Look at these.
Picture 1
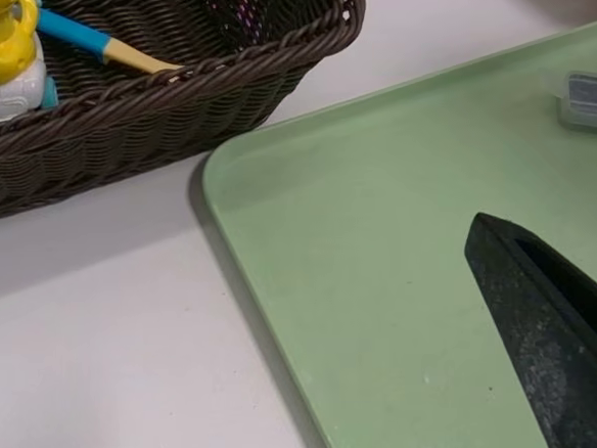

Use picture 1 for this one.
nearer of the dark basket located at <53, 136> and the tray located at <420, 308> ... The dark basket
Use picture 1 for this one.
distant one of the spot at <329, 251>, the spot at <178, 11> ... The spot at <178, 11>
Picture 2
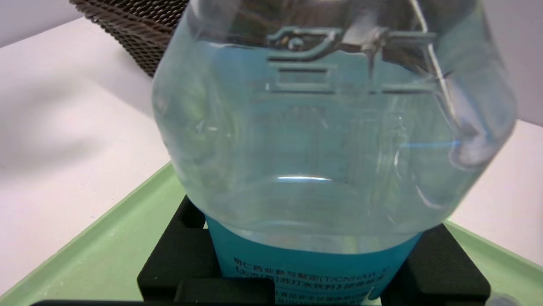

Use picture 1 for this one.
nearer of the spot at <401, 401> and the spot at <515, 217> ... The spot at <401, 401>
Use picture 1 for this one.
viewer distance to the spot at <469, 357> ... 34.0 centimeters
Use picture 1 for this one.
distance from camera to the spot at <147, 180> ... 38.0 centimeters
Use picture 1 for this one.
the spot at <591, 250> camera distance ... 38.4 centimeters
